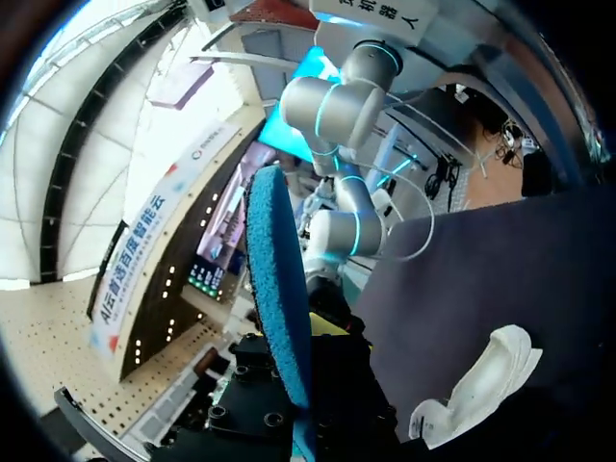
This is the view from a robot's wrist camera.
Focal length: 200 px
the surface at 243,313 range from camera	22.7 feet
measured depth of the surface at 287,81	8.3 feet
viewer distance to the surface at 188,297	20.9 feet
